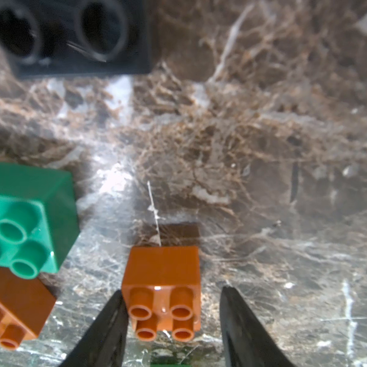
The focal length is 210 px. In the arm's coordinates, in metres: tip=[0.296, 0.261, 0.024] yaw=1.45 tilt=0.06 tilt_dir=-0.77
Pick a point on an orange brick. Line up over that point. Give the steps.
Orange brick: pixel (162, 267)
Where the gripper would land: (177, 299)
Gap right in the picture ≈ -0.006 m
Gap up in the picture ≈ 0.017 m
Picture right, in the arm's axes = (cos(yaw), sin(yaw)) = (cos(1.45), sin(1.45)) = (0.121, 0.993)
Picture up, in the arm's axes = (-sin(yaw), cos(yaw)) = (-0.993, 0.121)
Move = gap right · picture right + gap up · picture up = -0.006 · (0.121, 0.993) + 0.017 · (-0.993, 0.121) = (-0.018, -0.004) m
New position = tip + move = (0.296, 0.261) + (-0.018, -0.004) = (0.278, 0.257) m
Length of the move = √((-0.018)² + (-0.004)²) = 0.018 m
Already lined up (within 0.02 m)? 0.018 < 0.02, so yes
